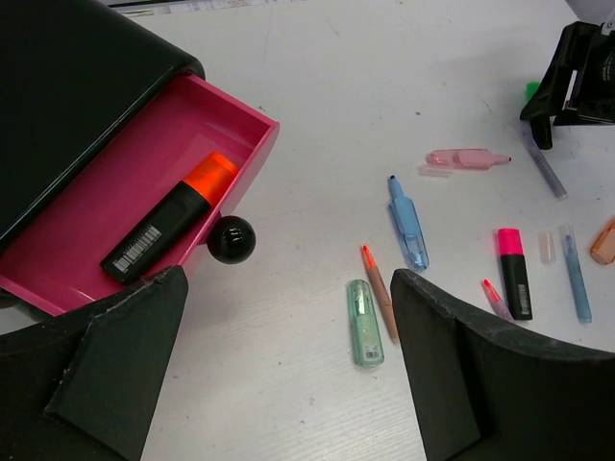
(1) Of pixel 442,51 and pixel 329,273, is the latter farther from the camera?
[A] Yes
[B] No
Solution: [B] No
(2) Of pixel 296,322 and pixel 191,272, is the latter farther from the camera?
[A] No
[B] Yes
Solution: [A] No
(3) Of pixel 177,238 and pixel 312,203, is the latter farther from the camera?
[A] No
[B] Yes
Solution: [B] Yes
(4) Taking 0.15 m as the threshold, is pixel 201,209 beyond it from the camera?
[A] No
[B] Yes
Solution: [B] Yes
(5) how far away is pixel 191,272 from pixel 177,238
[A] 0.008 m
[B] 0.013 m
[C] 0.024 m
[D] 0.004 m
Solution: [C] 0.024 m
